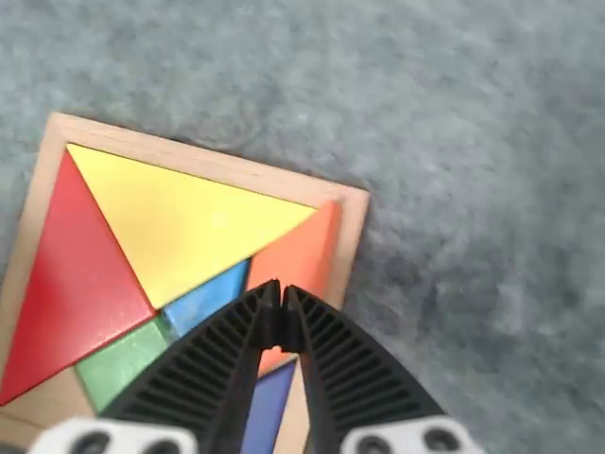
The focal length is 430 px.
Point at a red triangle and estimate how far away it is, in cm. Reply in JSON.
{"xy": [85, 298], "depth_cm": 15.3}
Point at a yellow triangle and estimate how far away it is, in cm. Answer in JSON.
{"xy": [183, 227], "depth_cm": 15.1}
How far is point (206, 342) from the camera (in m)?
0.099
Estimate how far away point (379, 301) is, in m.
0.154
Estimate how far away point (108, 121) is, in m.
0.168
